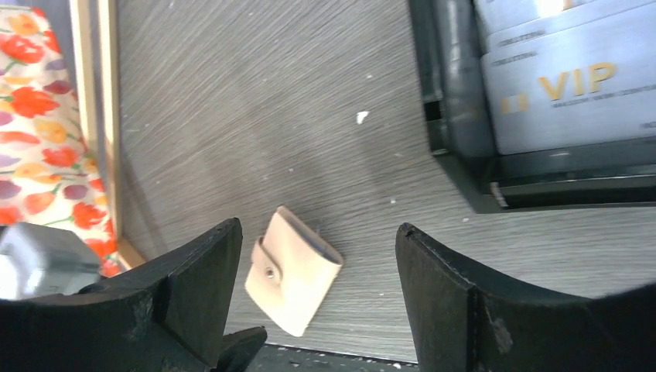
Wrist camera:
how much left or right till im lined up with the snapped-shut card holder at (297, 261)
For the snapped-shut card holder: 0.019 m to the left.
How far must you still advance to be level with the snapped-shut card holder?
0.053 m more.
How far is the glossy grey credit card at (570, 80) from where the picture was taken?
About 0.149 m from the camera.
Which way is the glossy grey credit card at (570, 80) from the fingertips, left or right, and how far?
It's 0.115 m to the right.
